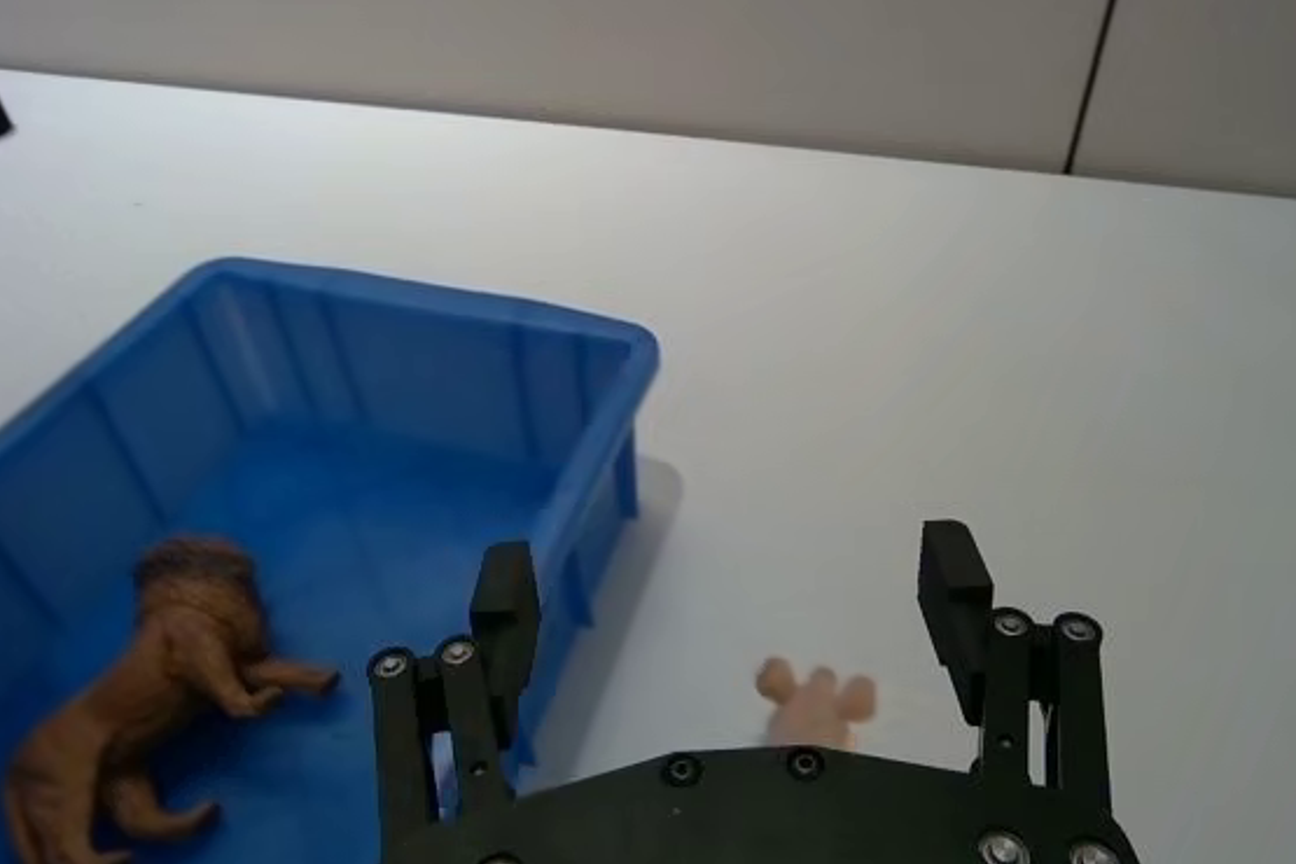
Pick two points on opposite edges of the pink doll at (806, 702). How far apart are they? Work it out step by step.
Physical size: about 3.5 cm
Edges: (765, 699), (876, 709)
Apparent size = sqrt((876 - 765)^2 + (709 - 699)^2) = 111 px
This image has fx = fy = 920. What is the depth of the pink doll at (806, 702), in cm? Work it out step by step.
Depth = focal length * physical size / apparent size = 920 * 3.5 / 111 = 29.0 cm
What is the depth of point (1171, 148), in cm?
52.2
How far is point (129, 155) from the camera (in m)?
0.548
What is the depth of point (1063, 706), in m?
0.138
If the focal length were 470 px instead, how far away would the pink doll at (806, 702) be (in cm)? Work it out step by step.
Depth = focal length * physical size / apparent size = 470 * 3.5 / 111 = 14.8 cm
